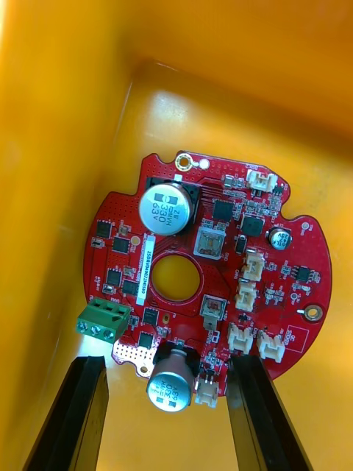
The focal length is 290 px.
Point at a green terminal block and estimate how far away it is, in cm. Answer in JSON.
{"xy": [102, 319], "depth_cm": 10.6}
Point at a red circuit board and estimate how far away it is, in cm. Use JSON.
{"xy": [279, 299], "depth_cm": 10.3}
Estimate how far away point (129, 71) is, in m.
0.10
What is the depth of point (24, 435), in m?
0.13
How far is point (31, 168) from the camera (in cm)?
6.5
